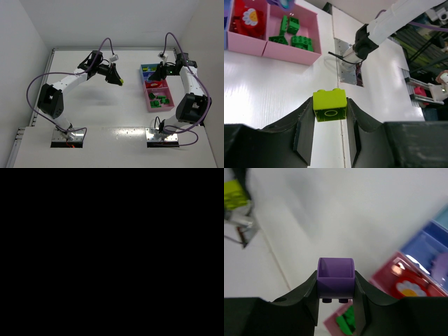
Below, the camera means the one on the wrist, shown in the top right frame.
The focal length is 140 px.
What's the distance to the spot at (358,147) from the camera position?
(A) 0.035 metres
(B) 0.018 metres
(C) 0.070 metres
(C) 0.070 metres
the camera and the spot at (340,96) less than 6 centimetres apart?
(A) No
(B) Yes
(A) No
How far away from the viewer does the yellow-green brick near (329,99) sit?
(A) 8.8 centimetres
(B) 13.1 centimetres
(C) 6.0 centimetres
(B) 13.1 centimetres
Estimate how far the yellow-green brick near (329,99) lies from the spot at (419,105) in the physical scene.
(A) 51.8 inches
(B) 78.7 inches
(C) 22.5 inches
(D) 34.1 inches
(D) 34.1 inches
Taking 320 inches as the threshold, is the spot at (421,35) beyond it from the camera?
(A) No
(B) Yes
(A) No
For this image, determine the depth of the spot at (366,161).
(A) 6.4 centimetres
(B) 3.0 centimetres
(A) 6.4 centimetres
